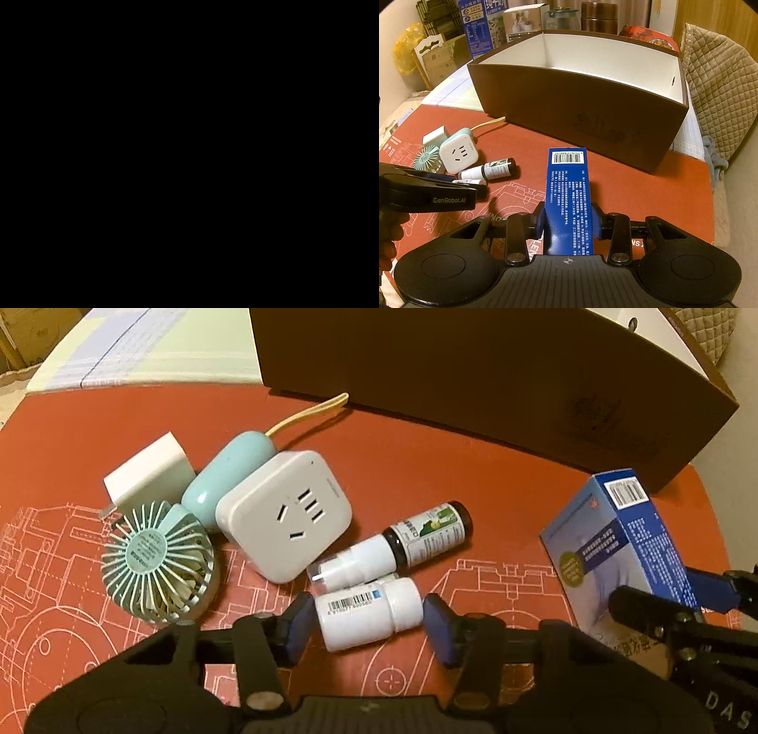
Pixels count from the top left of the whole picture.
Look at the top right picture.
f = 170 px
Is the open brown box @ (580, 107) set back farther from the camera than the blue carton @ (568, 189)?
yes
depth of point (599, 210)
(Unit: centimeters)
11.1 centimeters
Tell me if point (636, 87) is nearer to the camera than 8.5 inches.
yes
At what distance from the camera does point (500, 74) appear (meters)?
0.220 meters
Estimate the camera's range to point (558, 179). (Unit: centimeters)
14.2 centimeters
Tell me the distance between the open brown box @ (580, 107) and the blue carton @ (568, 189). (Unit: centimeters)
11.2 centimeters
